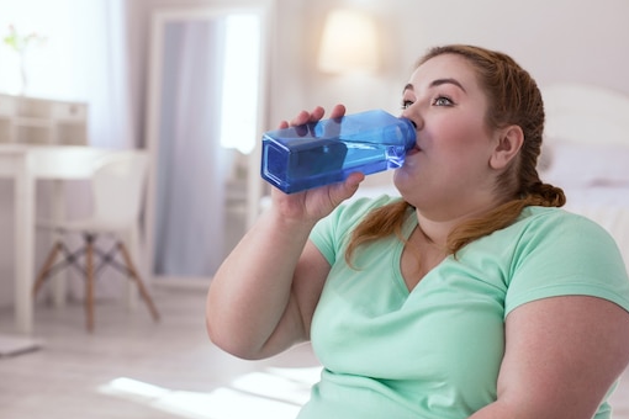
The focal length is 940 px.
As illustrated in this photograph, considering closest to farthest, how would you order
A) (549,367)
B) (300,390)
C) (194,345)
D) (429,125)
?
(549,367)
(429,125)
(300,390)
(194,345)

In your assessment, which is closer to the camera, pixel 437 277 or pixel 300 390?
pixel 437 277

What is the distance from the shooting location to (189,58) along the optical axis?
5.35 m

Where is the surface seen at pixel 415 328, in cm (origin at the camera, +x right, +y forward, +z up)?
(11, 101, -13)

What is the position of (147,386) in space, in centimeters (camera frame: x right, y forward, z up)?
(-52, 291, -55)

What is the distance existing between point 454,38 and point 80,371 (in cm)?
317

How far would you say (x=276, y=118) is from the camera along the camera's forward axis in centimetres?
530

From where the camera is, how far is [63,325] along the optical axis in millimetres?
4020

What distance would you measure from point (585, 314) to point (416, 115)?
12.1 inches

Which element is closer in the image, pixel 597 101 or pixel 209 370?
pixel 209 370

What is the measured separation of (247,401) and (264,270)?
1706mm

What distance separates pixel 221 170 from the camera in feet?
17.5

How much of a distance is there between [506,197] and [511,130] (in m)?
0.09

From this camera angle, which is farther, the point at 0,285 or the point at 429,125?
the point at 0,285

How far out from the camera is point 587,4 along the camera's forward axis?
16.8 feet

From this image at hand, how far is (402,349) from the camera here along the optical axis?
39.8 inches

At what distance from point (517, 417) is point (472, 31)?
4.65 meters

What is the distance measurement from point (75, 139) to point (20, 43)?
0.64 m

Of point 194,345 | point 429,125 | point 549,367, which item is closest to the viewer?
point 549,367

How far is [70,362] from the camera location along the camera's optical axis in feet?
10.6

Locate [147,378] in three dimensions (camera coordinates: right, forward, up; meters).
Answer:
(-0.54, 3.02, -0.55)

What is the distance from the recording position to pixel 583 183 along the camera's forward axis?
4510 millimetres

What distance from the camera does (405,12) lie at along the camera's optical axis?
17.9ft
